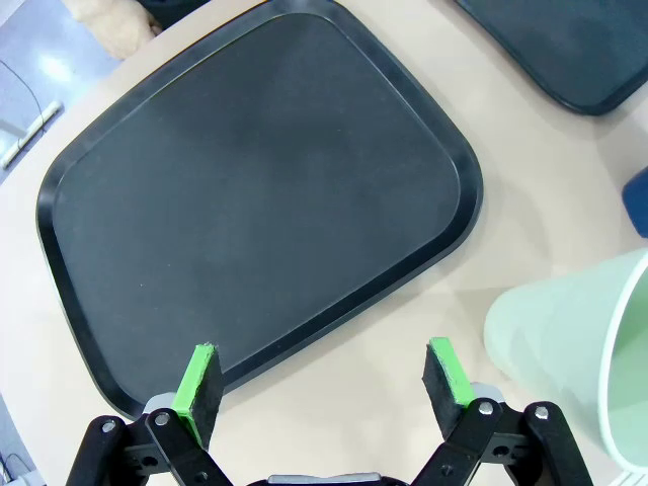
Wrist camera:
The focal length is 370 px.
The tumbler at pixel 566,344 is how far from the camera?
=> 11.2 centimeters
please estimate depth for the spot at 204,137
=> 27.4 centimeters
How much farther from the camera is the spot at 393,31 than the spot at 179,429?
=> 18.9 centimeters
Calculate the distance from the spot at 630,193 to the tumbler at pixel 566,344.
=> 21.3 centimeters
